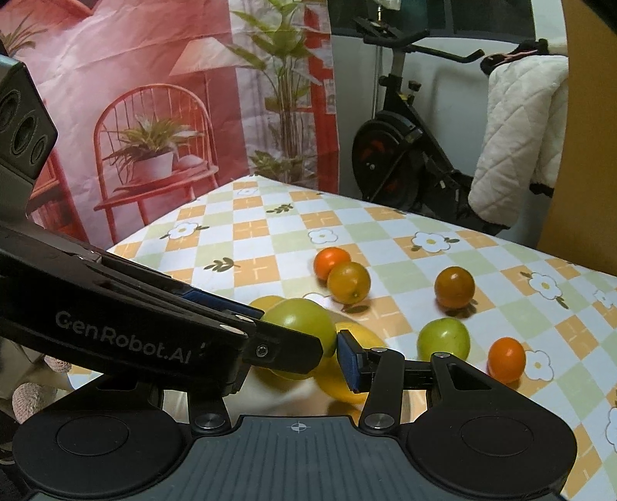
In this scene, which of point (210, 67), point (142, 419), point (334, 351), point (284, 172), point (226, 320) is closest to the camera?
point (142, 419)

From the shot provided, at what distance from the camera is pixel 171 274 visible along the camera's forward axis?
36.6cm

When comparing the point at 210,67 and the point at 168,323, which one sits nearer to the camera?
the point at 168,323

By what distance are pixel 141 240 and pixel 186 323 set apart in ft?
1.521

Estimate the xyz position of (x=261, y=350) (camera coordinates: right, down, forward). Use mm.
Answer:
(-14, 32, 110)

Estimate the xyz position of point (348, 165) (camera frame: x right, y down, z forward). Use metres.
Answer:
(0.287, -0.585, 1.535)

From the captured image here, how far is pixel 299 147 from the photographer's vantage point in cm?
104.6

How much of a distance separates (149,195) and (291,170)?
54.6cm

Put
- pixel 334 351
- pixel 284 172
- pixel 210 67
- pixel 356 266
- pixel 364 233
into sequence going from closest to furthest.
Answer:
pixel 334 351 → pixel 356 266 → pixel 364 233 → pixel 210 67 → pixel 284 172

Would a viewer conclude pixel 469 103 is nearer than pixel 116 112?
No

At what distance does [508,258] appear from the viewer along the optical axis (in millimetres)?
331

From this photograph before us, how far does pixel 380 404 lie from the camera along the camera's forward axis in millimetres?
65

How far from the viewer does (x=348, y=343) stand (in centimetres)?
12.4

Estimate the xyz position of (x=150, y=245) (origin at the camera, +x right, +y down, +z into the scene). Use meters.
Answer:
(-0.245, -0.040, 0.435)

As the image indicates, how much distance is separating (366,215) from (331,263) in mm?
186

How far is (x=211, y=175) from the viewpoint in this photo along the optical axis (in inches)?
37.82

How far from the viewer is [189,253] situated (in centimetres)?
40.2

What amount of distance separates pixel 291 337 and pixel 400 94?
1230 mm

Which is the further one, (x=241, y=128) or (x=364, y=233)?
(x=241, y=128)

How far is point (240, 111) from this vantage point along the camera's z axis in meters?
0.879

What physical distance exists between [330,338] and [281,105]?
3.327 ft

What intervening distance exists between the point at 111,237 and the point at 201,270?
2.490 feet

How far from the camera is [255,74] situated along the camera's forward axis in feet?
2.711
